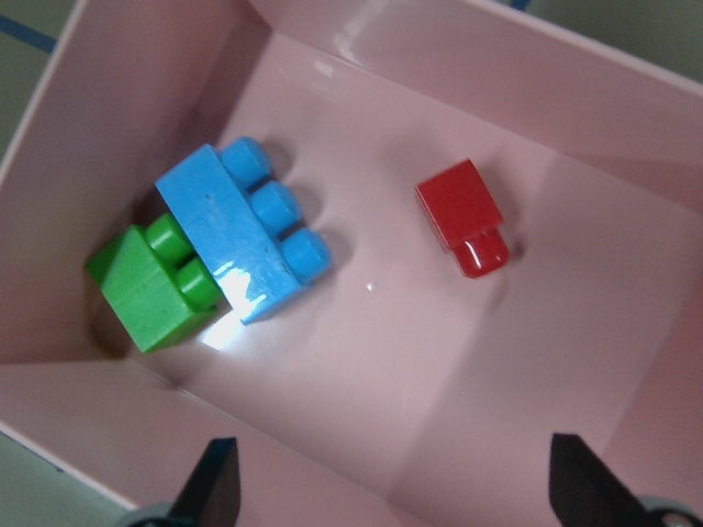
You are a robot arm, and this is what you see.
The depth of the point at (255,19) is thirty centimetres.
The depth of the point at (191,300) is twenty-eight centimetres.
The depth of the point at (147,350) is twenty-eight centimetres.
